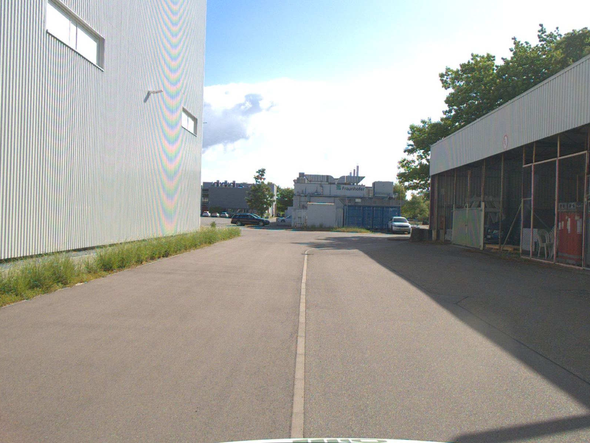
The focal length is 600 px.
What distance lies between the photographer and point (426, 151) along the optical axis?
147ft

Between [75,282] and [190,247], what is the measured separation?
10596 millimetres

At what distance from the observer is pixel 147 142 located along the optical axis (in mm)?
24924

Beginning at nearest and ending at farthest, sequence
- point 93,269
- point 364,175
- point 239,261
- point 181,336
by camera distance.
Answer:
point 181,336 → point 93,269 → point 239,261 → point 364,175

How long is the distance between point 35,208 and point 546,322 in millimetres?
12125

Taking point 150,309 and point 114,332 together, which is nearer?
point 114,332

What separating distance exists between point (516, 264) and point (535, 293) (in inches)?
287

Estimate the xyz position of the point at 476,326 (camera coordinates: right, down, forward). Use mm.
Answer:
(2551, 1399, 8299)

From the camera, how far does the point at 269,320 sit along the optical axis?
873cm

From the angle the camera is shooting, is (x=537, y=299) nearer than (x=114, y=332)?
No

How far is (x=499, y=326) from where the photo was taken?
8184 millimetres

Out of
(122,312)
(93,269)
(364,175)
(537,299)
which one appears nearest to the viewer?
(122,312)

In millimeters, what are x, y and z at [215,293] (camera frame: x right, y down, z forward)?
(-1495, 1296, 11318)

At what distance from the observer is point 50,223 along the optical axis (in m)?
15.9

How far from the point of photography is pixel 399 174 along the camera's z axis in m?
46.8

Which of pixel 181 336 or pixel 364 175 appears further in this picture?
pixel 364 175

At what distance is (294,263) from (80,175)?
7.03 m

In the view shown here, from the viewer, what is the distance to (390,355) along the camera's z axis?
22.2ft

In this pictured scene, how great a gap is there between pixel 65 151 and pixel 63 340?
11.0 m

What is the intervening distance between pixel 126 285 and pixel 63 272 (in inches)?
55.8

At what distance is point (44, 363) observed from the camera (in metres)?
5.81

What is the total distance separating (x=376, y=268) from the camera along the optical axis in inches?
685

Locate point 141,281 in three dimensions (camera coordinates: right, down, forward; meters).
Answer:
(-3.21, 1.20, 12.52)
